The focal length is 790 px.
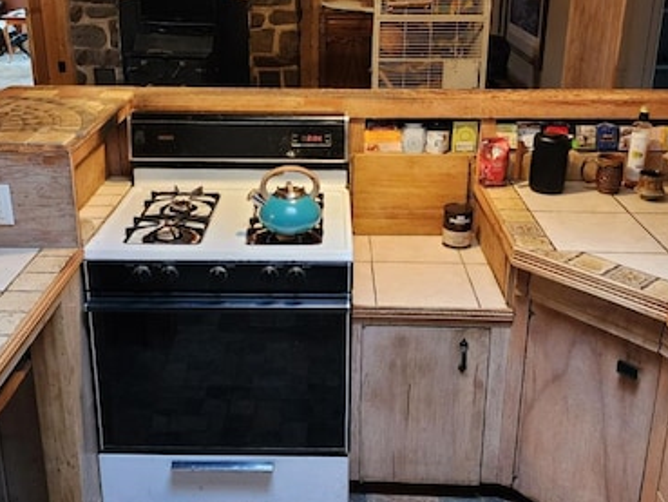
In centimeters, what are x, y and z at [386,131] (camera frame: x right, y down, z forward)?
(18, -40, 265)

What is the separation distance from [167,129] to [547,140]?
1.23 meters

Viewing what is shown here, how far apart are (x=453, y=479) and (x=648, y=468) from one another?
635 millimetres

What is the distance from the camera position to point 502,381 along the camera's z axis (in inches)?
93.6

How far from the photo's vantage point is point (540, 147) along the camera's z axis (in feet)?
8.27

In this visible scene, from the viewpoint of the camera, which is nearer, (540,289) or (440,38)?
(540,289)

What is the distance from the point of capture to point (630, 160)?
259cm

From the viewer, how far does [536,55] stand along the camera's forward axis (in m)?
4.90

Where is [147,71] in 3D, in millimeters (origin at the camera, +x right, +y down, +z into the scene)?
(-1620, -1558, 6728)

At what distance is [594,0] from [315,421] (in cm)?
262

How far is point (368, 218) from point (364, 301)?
49 cm

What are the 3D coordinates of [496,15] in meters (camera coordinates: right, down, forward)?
(1.28, -1.85, 6.13)

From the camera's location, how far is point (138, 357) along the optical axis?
2.26 m

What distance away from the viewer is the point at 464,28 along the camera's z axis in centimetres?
334

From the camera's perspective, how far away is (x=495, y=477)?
2.53 meters

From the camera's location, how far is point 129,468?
241 cm

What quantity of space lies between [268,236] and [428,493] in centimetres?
101

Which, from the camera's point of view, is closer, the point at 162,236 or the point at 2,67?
the point at 162,236

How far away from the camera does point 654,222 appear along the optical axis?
7.72ft

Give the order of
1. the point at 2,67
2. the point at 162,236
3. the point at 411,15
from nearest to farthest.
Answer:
the point at 162,236 → the point at 411,15 → the point at 2,67

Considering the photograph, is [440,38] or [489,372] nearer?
[489,372]

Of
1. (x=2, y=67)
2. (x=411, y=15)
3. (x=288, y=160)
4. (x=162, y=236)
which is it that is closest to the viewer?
(x=162, y=236)

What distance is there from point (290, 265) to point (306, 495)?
30.0 inches
